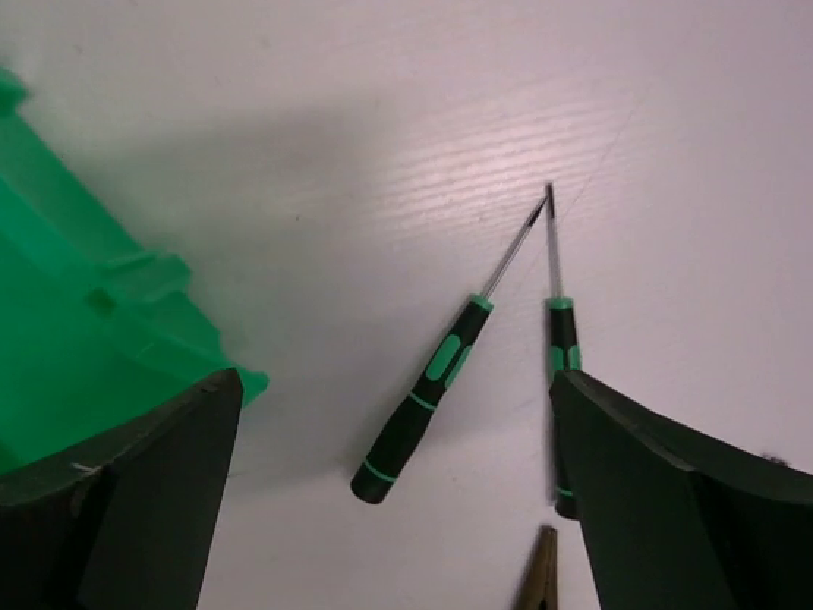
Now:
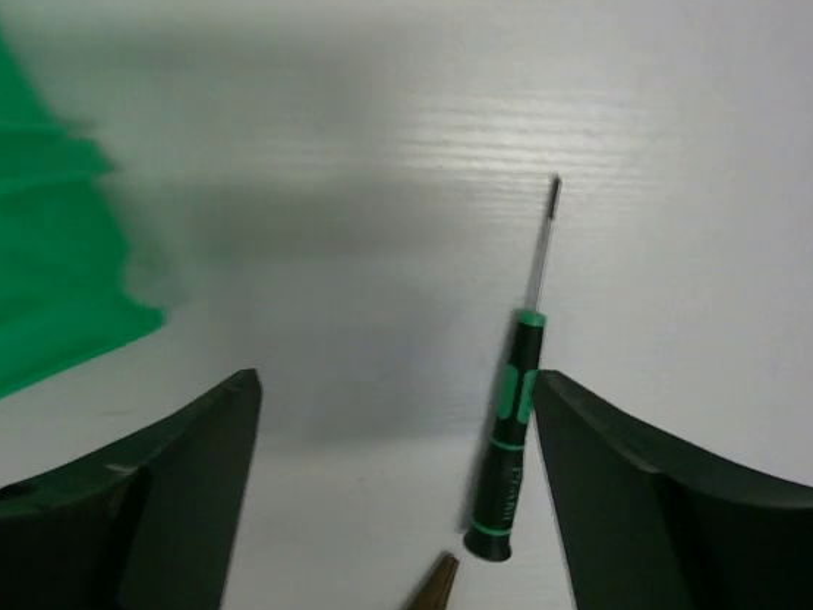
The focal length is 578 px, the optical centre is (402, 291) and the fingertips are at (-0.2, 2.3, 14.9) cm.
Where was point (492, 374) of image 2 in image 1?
[540, 359]
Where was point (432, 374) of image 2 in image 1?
[490, 371]
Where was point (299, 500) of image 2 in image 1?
[406, 507]
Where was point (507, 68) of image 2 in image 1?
[485, 106]
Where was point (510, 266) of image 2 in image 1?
[531, 265]
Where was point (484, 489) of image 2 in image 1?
[560, 458]
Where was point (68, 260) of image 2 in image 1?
[195, 347]
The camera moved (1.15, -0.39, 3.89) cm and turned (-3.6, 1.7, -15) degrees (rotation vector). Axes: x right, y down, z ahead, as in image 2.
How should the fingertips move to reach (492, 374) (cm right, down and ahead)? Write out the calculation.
Same point in image 1: (540, 359)
Lens distortion: small
Corrected for the turn = (540, 359) rotated by (3.6, -1.7, 15) degrees = (504, 353)
Shift in y = 353 - 374 = -21 px
Pixels from centre = 353 - 291 = 62 px
Depth = (focal length × move down - pixels from centre × move ahead) / shift = (578 × (-0.39) - 62 × 3.89) / (-21) = (-225.42 - 241.18) / (-21) = -466.6 / (-21) = 22.2 cm
Right of the camera = (x - centre x) × depth / focal length = (492 - 402) × 22.2 / 578 = 3.5 cm
Down from the camera = (y - centre y) × depth / focal length = (374 - 291) × 22.2 / 578 = 3.2 cm
Offset = (right, down, depth) - fingertips = (3.5, 3.2, 22.2) - (-0.2, 2.3, 14.9) = (3.7, 0.9, 7.3) cm
If I closed now, would that point be between the fingertips? no
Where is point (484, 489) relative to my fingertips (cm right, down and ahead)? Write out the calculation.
Same point in image 1: (560, 458)
Lens distortion: small
Corrected for the turn = (560, 458) rotated by (3.6, -1.7, 15) degrees = (497, 451)
Shift in y = 451 - 489 = -38 px
Pixels from centre = 451 - 291 = 160 px
Depth = (focal length × move down - pixels from centre × move ahead) / shift = (578 × (-0.39) - 160 × 3.89) / (-38) = (-225.42 - 622.4) / (-38) = -847.82 / (-38) = 22.3 cm
Right of the camera = (x - centre x) × depth / focal length = (484 - 402) × 22.3 / 578 = 3.2 cm
Down from the camera = (y - centre y) × depth / focal length = (489 - 291) × 22.3 / 578 = 7.6 cm
Offset = (right, down, depth) - fingertips = (3.2, 7.6, 22.3) - (-0.2, 2.3, 14.9) = (3.4, 5.3, 7.4) cm
If I closed now, would that point be between the fingertips? no
